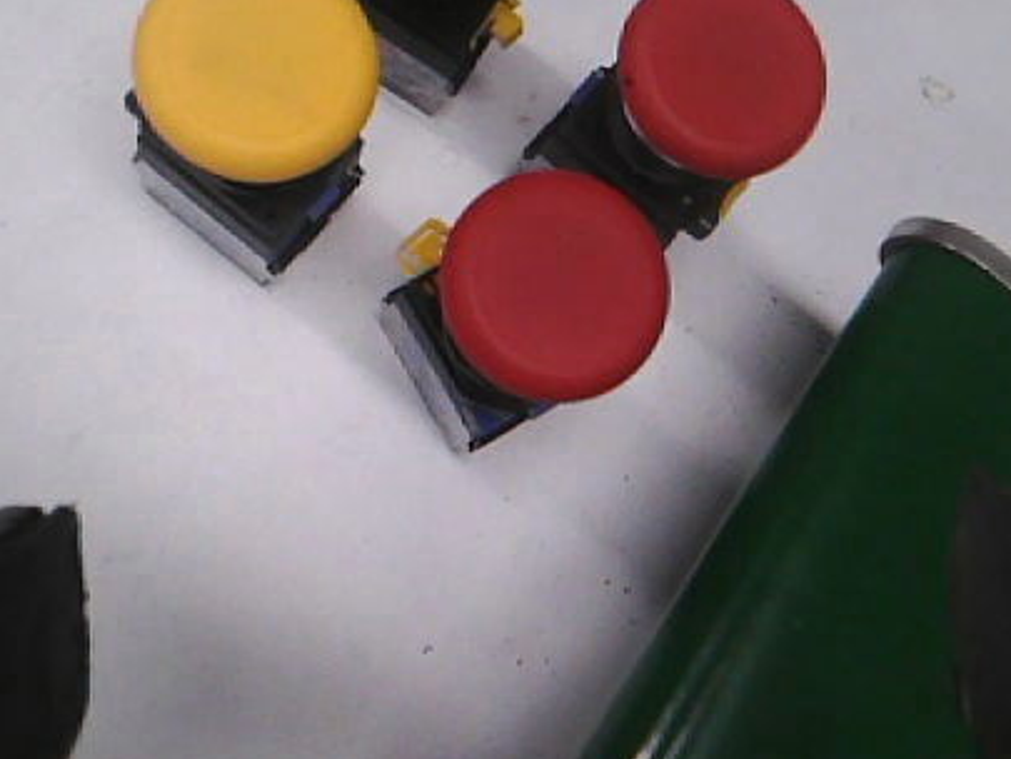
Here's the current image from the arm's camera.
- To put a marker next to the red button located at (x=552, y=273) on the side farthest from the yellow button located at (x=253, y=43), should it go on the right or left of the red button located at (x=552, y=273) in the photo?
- Right.
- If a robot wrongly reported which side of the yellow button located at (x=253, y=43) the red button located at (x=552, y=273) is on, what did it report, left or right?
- Left.
